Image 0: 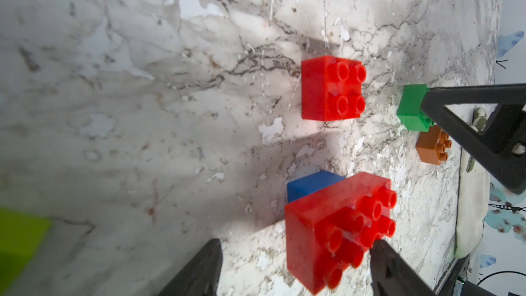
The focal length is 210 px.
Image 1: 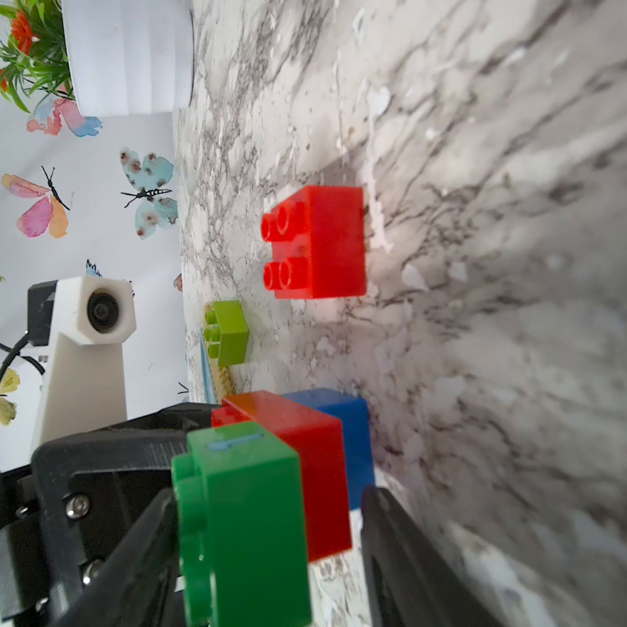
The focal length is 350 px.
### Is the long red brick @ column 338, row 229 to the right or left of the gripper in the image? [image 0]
Right.

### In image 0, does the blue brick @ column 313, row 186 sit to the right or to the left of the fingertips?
Right.

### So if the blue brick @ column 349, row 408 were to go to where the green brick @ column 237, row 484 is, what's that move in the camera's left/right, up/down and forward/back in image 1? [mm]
Left by 33 millimetres; down by 3 millimetres; back by 44 millimetres.

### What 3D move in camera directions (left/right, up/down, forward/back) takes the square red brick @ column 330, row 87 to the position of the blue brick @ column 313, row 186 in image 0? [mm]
Left by 8 millimetres; down by 49 millimetres; forward by 8 millimetres.

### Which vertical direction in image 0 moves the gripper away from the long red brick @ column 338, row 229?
Down.

